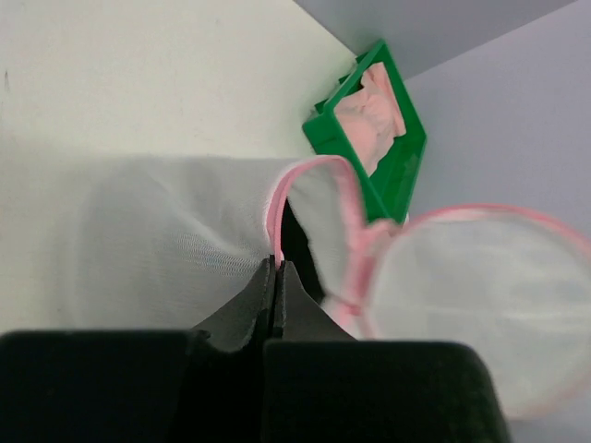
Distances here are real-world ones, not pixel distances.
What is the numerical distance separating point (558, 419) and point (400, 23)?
2.592 ft

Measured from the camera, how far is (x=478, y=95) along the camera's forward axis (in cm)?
78.0

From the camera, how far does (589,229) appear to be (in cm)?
64.0

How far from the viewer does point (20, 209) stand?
247 millimetres

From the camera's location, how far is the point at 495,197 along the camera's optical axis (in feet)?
2.437

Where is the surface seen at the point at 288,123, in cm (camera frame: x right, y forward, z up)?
(-0.8, 52.0, 14.5)

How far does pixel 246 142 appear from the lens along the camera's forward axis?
17.40 inches

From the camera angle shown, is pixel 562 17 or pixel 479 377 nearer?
pixel 479 377

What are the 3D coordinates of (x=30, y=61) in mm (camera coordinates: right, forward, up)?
(-200, 272, 124)

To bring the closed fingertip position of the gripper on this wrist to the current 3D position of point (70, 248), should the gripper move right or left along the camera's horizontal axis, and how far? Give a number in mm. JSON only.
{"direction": "left", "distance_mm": 160}

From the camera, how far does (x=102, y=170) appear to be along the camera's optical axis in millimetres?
298

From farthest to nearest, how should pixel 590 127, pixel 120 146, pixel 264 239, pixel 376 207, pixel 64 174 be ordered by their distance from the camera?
1. pixel 590 127
2. pixel 376 207
3. pixel 120 146
4. pixel 64 174
5. pixel 264 239

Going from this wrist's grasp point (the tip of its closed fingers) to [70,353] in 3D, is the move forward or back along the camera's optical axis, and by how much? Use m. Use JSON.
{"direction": "back", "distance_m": 0.117}

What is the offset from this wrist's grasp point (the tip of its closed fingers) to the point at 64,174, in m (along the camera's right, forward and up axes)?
(-0.170, 0.124, 0.055)

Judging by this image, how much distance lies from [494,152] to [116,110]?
0.723 metres

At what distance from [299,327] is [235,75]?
433 mm

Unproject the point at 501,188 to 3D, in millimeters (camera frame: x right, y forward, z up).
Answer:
(427, 737, 72)

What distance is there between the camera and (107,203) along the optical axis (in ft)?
0.962

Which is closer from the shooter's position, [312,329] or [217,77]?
[312,329]

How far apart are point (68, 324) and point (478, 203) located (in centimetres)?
75.9

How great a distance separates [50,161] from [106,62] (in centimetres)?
11.2

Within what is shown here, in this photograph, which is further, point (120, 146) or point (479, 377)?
point (120, 146)

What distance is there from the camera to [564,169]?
2.203 feet

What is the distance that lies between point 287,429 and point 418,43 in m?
0.877

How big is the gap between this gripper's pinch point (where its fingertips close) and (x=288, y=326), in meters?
0.069

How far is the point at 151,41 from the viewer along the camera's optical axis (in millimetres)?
363

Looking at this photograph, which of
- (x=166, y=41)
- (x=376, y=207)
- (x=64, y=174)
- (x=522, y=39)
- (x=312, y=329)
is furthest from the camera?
(x=522, y=39)
